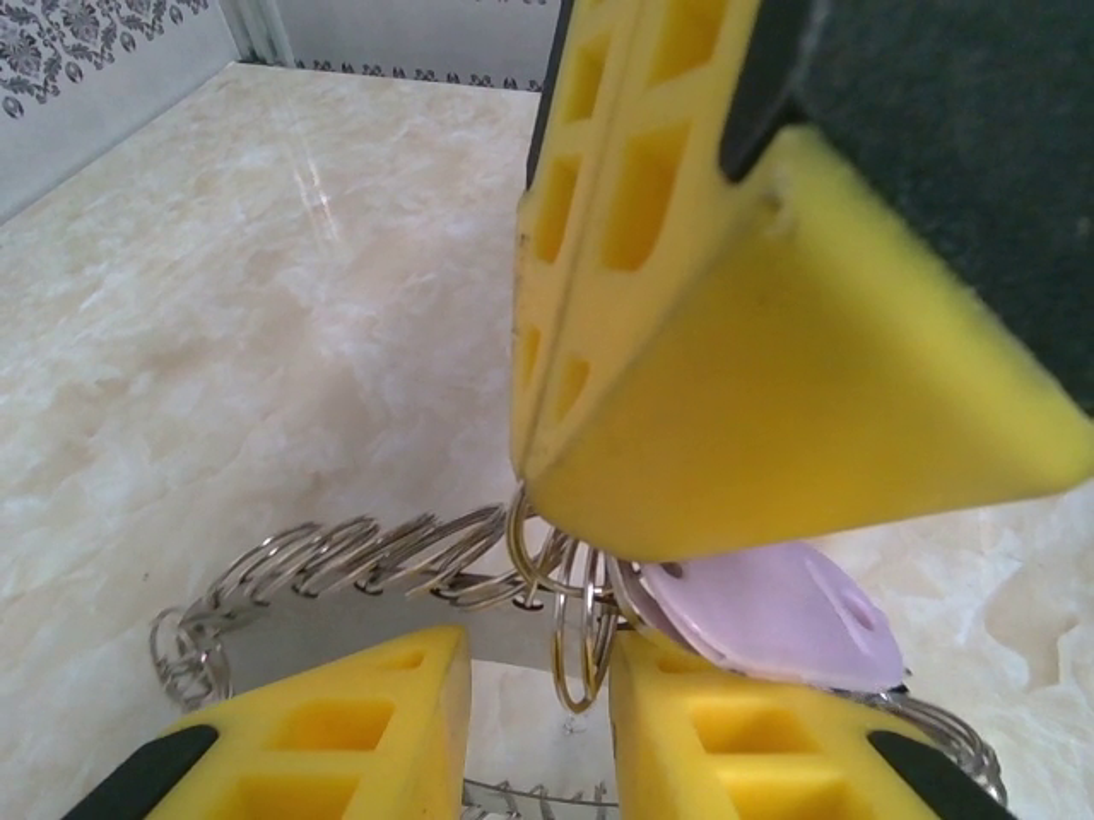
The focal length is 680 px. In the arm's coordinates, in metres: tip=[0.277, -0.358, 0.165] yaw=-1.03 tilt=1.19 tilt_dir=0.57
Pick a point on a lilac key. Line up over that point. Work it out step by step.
Lilac key: at (776, 614)
Going straight down, the gripper lands at: (541, 660)
Gap right in the image ≈ 0.029 m
Gap up in the image ≈ 0.000 m
Image right, in the arm's axes = (cos(yaw), sin(yaw)) = (cos(-1.03), sin(-1.03)) = (0.515, -0.857)
Image up, in the arm's axes = (-sin(yaw), cos(yaw)) = (0.857, 0.515)
Move = gap right * image right + gap up * image up = 0.029 * (0.515, -0.857) + 0.000 * (0.857, 0.515) = (0.015, -0.025) m
New position = tip + move = (0.277, -0.358) + (0.015, -0.025) = (0.292, -0.383) m
Length of the move = sqrt(0.015^2 + (-0.025)^2) = 0.029 m
Already lined up (within 0.02 m)? 0.029 >= 0.02, so no
